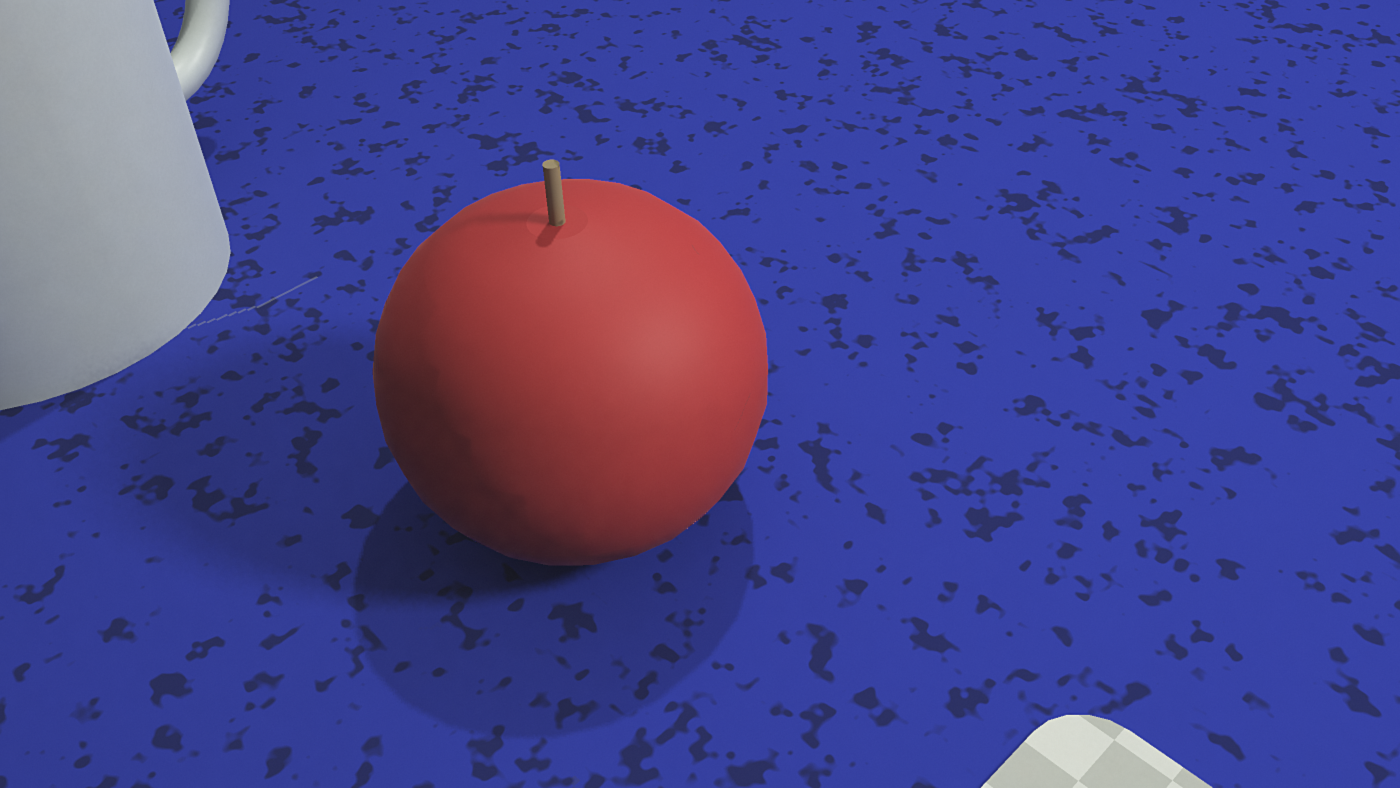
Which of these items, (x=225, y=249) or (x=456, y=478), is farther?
(x=225, y=249)

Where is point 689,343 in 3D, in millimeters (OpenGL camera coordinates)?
(-2, 7, -189)

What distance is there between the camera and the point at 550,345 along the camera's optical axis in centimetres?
18.3

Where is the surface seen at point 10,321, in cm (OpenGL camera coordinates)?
(-13.2, 1.4, -24.4)

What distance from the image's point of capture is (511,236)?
193mm

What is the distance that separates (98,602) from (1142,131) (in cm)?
26.2

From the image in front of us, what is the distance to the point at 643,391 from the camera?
0.608ft

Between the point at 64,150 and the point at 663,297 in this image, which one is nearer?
the point at 663,297

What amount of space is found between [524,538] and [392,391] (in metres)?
0.03

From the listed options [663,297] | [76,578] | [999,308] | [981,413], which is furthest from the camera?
[999,308]

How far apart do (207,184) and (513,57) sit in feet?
0.36

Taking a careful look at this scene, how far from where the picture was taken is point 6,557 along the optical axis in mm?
226

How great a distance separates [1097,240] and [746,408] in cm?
12.9

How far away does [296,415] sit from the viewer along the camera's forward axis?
252 mm

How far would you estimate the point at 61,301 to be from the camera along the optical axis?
247 millimetres

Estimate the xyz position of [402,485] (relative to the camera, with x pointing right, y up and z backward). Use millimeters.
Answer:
(-55, -17, -237)

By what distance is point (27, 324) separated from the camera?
0.25 meters

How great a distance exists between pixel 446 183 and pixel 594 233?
13.3 cm

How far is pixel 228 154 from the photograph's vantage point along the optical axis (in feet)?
1.07

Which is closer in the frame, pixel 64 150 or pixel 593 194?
pixel 593 194

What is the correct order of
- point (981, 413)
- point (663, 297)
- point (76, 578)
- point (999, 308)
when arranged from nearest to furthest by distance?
point (663, 297) < point (76, 578) < point (981, 413) < point (999, 308)

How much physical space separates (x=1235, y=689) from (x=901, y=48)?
21.8cm

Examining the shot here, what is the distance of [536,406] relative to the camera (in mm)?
183
